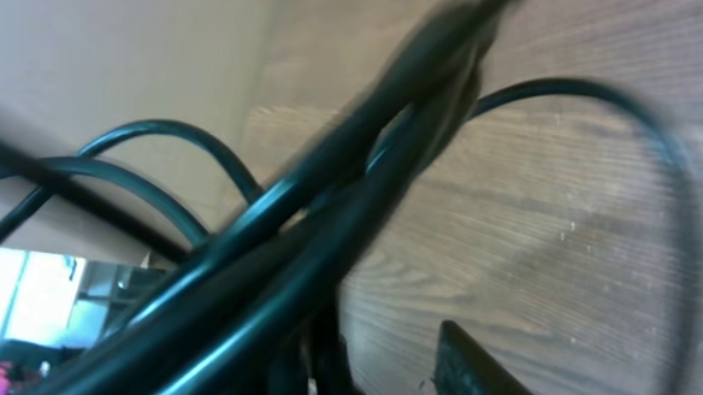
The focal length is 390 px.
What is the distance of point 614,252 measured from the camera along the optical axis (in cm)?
26.0

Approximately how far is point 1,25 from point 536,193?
0.814 meters

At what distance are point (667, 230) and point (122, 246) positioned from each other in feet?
2.811

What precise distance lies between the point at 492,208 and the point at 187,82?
68.9 cm

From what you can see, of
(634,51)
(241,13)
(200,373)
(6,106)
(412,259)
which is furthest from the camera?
(241,13)

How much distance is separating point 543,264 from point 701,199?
105 millimetres

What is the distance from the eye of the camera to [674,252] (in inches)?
9.26

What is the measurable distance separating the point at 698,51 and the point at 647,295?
164 millimetres

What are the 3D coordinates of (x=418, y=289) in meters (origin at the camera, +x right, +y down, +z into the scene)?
(0.066, 0.091, 0.383)

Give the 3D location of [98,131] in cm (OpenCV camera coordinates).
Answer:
(-46.7, -12.1, 72.6)

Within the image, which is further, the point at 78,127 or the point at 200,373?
the point at 78,127

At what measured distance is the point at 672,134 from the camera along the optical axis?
250 mm

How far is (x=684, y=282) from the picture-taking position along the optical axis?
228 millimetres

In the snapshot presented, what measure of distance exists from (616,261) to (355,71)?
0.413 meters

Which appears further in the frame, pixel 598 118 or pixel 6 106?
pixel 6 106

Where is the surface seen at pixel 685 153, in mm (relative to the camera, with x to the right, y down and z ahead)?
(214, -28, 242)

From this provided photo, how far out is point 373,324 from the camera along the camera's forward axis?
1.370 ft

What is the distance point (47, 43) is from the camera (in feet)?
2.169

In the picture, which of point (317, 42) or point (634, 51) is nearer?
point (634, 51)

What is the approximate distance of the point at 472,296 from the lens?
33.6 centimetres

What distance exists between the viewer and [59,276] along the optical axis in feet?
9.580

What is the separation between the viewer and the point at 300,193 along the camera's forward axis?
82 millimetres

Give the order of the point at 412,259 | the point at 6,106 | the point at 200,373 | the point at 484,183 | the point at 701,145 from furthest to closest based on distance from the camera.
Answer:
the point at 6,106 → the point at 412,259 → the point at 484,183 → the point at 701,145 → the point at 200,373
